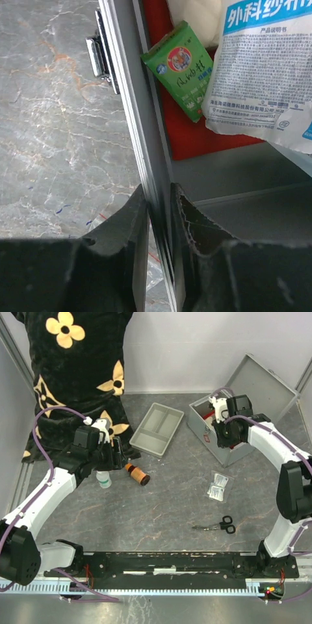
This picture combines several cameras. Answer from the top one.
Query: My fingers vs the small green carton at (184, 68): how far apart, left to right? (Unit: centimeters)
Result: 1.5 centimeters to the right
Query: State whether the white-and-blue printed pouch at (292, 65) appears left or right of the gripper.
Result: Right
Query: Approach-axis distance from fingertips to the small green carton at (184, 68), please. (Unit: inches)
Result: 2.8 inches
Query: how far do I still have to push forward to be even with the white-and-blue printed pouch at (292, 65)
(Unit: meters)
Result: 0.057 meters
